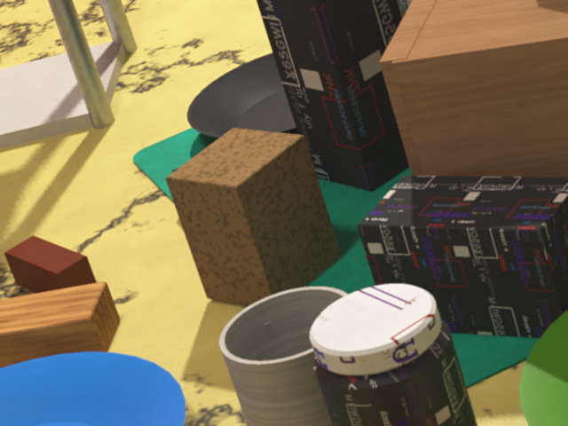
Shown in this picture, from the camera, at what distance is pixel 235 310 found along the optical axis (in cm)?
141.8

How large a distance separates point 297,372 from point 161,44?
794 mm

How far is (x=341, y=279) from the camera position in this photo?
1411 mm

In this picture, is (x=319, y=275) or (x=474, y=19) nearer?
(x=474, y=19)

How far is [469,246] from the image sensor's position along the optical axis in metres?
1.262

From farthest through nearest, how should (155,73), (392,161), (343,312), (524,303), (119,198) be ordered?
1. (155,73)
2. (119,198)
3. (392,161)
4. (524,303)
5. (343,312)

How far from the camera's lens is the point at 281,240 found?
1391mm

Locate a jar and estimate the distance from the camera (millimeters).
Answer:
[389,361], 1070 millimeters

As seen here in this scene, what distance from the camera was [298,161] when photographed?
1.396 metres

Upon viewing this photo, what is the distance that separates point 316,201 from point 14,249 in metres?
0.251

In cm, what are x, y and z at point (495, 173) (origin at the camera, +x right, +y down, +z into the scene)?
(13.2, -2.5, 132.3)

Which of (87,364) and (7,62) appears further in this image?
(7,62)

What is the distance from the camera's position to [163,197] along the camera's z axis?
5.286 feet

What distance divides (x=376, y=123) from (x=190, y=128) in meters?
0.251

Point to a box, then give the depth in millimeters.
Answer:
(254,216), 1370 millimeters

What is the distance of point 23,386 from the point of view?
137.2cm

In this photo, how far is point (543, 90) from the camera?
128.5 centimetres

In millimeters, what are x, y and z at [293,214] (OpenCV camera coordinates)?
(6, 1, 1397)

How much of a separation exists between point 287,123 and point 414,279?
0.378m
